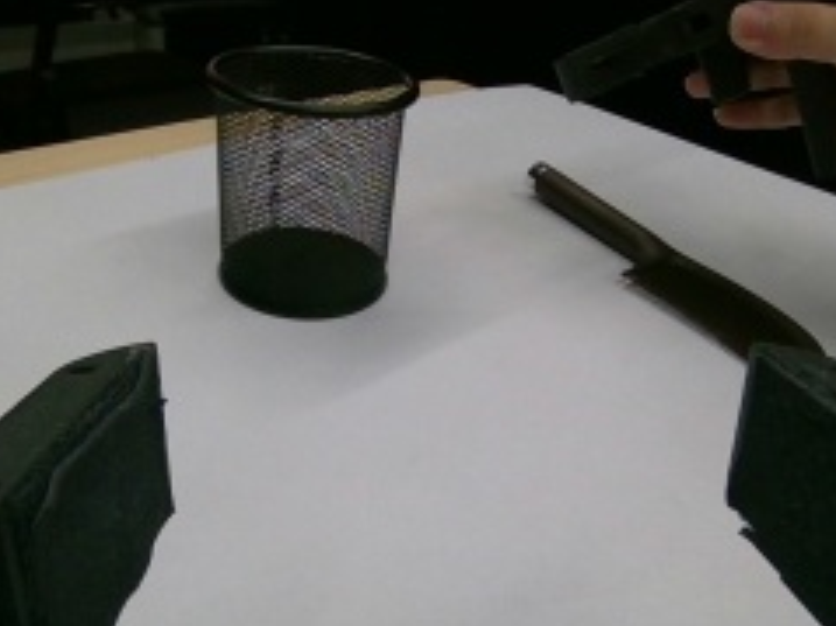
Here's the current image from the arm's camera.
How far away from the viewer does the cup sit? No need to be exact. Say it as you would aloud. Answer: Thirty-three centimetres.
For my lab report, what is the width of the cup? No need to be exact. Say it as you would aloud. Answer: Eight centimetres.
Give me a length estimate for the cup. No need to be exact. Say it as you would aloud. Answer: Thirteen centimetres.
